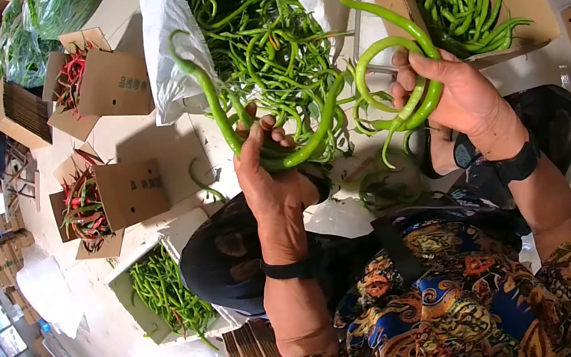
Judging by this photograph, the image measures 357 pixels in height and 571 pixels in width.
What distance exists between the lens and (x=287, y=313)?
0.32 meters

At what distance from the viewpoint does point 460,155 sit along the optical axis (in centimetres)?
46.9

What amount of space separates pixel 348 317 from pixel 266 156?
291 mm

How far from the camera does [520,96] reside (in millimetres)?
272

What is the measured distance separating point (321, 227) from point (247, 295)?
1.181ft

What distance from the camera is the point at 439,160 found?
55.0 cm

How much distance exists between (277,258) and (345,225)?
358 mm

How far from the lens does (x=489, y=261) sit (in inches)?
9.06

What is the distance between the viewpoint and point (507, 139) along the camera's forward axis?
195 mm

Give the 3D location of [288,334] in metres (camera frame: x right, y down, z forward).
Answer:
(-0.004, 0.226, 0.319)

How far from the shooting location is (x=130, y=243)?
1.06 metres

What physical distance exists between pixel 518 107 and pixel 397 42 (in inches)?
10.04

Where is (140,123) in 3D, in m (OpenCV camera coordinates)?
(-0.560, -0.187, 0.845)

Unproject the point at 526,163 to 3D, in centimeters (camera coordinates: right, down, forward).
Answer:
(26.2, -0.6, 18.6)

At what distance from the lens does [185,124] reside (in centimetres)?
80.3

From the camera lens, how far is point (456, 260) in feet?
0.90
